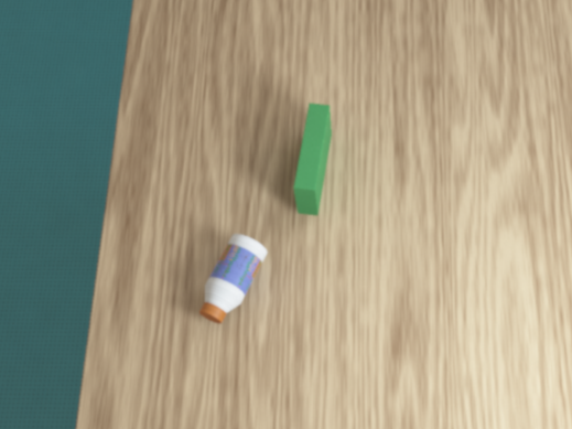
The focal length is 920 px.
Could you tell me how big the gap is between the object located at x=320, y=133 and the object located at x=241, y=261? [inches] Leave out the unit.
2.8
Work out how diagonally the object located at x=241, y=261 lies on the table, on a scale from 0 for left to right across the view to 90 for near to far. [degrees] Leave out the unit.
64
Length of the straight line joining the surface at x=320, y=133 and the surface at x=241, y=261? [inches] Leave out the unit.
7.4
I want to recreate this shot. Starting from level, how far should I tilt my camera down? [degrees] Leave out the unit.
65
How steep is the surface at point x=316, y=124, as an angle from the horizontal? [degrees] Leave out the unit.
0
